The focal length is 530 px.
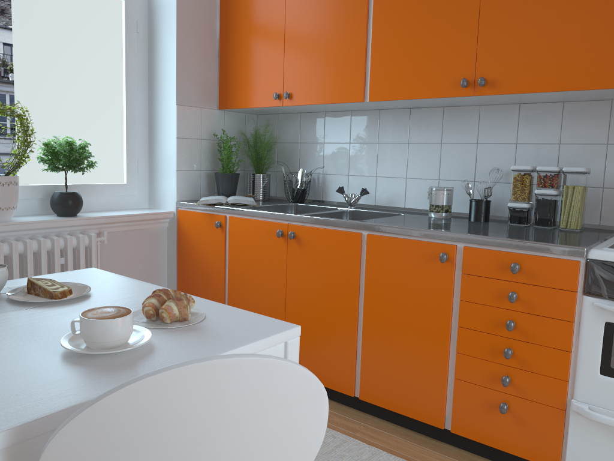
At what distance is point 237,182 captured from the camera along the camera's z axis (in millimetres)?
3156

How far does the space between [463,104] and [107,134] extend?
75.3 inches

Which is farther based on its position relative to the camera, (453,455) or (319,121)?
(319,121)

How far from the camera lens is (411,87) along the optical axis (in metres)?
2.44

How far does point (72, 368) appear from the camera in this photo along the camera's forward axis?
0.88 metres

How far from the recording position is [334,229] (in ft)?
7.87

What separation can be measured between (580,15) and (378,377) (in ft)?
5.36

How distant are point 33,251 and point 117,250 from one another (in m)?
0.51

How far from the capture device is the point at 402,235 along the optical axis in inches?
86.1

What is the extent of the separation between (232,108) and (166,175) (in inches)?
22.0

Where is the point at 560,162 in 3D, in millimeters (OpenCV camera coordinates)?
(1211, -277, 2390)

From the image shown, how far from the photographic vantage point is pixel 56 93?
275cm

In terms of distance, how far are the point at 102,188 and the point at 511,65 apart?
7.11 ft

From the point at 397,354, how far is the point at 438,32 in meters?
1.40

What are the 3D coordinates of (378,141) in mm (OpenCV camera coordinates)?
(490, -465, 2971)

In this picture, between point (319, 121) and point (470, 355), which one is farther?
point (319, 121)

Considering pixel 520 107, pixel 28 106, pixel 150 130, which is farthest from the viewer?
pixel 150 130

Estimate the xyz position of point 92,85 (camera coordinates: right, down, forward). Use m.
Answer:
(-1.08, -0.76, 2.89)

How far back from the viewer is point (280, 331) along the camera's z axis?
1099 mm

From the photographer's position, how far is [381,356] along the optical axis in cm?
228

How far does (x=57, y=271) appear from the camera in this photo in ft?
8.29

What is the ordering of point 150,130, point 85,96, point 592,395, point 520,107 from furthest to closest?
point 150,130 → point 85,96 → point 520,107 → point 592,395

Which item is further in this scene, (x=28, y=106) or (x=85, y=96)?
(x=85, y=96)
